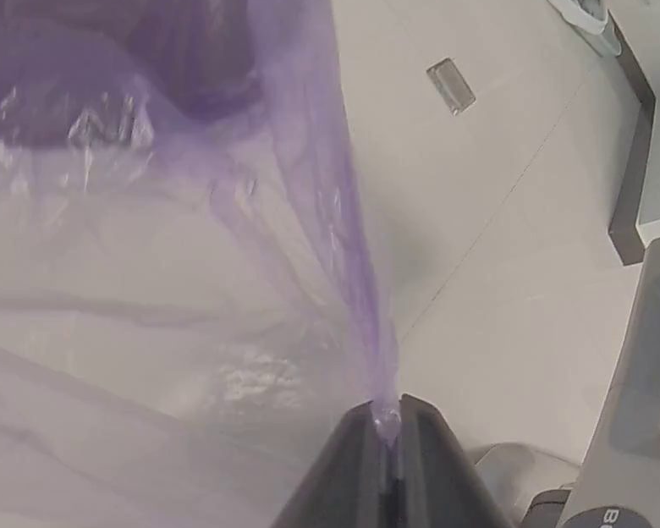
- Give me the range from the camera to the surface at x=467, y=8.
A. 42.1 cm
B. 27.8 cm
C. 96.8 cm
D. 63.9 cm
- C. 96.8 cm
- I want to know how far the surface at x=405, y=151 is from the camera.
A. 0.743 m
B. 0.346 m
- A. 0.743 m
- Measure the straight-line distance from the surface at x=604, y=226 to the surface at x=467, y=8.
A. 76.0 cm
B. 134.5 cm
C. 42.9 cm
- A. 76.0 cm
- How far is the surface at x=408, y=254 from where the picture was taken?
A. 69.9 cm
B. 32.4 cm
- A. 69.9 cm
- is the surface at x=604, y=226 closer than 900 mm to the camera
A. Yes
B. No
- B. No
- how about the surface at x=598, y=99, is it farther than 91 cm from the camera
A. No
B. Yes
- B. Yes
